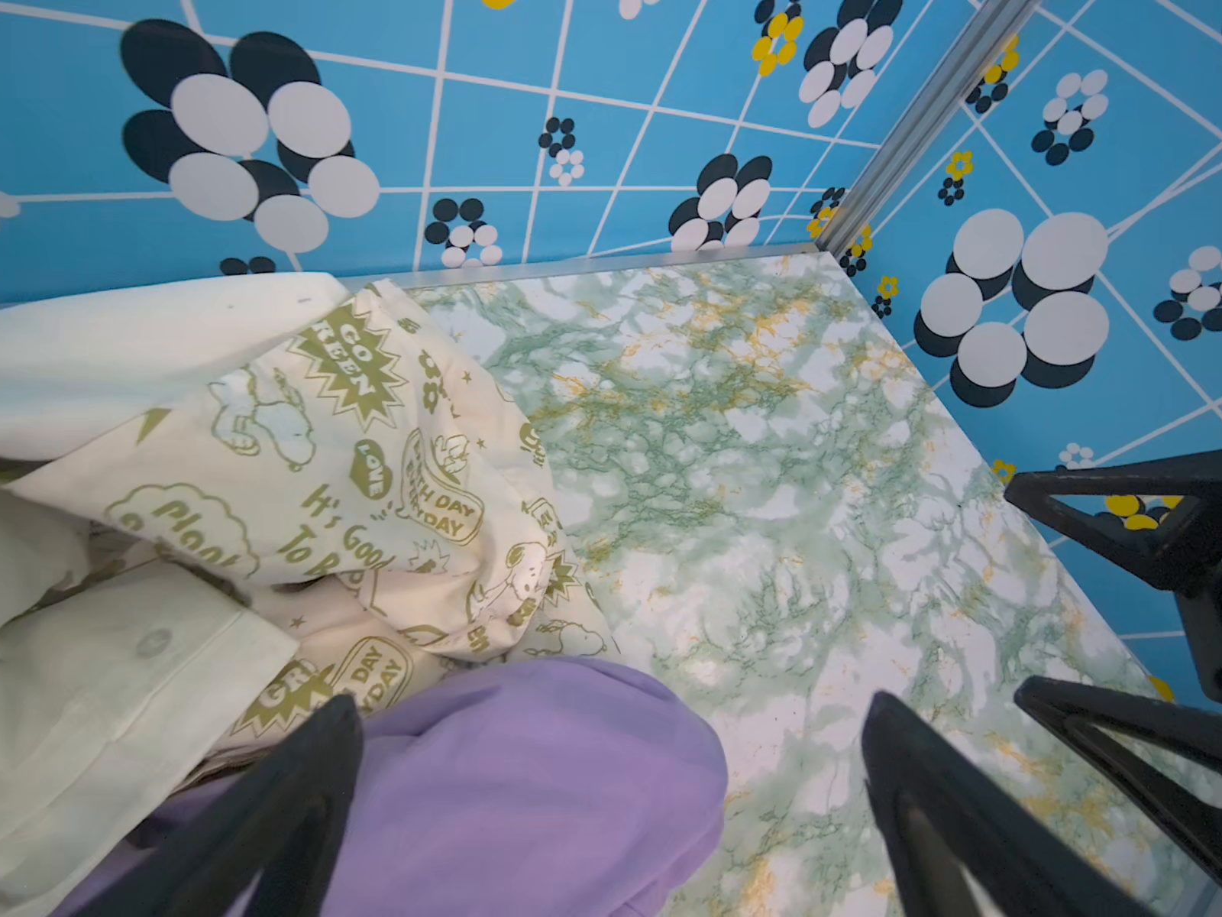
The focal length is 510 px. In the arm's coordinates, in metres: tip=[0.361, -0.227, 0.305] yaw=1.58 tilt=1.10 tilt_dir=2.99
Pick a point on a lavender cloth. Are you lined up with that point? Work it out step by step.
Lavender cloth: pixel (539, 797)
Where the gripper would land, going straight down: (478, 783)
Offset right in the picture: about 0.030 m
Offset up in the picture: about -0.005 m
Picture right, in the arm's axes = (cos(yaw), sin(yaw)) = (cos(1.58), sin(1.58)) = (-0.009, 1.000)
Picture up, in the arm's axes = (-sin(yaw), cos(yaw)) = (-1.000, -0.009)
Move = offset right * picture right + offset up * picture up = 0.030 * (-0.009, 1.000) + (-0.005) * (-1.000, -0.009) = (0.005, 0.030) m
New position = tip + move = (0.361, -0.227) + (0.005, 0.030) = (0.366, -0.197) m
Length of the move = sqrt(0.005^2 + 0.030^2) = 0.030 m
Lined up (within 0.02 m)? 0.030 >= 0.02, so no
